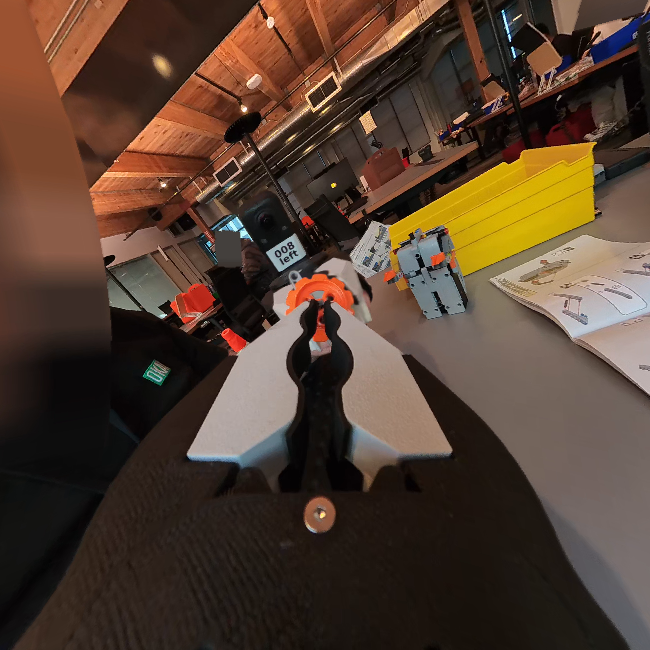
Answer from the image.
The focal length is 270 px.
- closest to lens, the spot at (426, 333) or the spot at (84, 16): the spot at (426, 333)
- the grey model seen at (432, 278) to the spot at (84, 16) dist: 145 inches
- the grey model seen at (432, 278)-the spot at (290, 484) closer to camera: the spot at (290, 484)
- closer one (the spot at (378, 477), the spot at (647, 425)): the spot at (378, 477)
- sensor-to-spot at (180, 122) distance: 166 inches
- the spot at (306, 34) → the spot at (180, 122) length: 106 inches
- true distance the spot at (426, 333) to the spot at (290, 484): 10 inches
